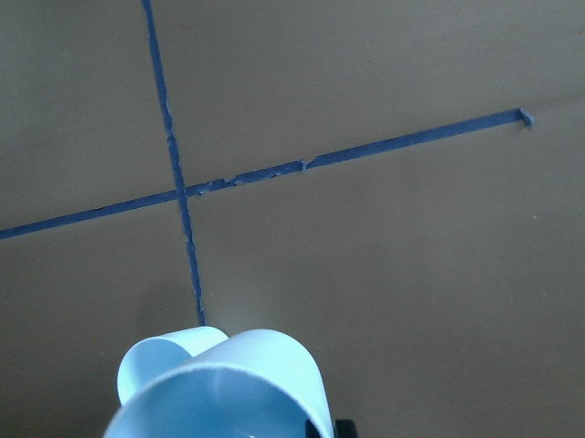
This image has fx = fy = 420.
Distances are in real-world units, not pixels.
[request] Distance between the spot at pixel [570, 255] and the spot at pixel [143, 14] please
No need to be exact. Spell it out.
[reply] forty-five centimetres
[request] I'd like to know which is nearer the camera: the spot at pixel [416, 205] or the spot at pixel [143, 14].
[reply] the spot at pixel [416, 205]
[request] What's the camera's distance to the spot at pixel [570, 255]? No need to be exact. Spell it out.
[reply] thirty-three centimetres
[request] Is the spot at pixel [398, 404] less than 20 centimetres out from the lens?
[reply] no
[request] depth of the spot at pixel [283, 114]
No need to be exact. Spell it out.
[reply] thirty-nine centimetres
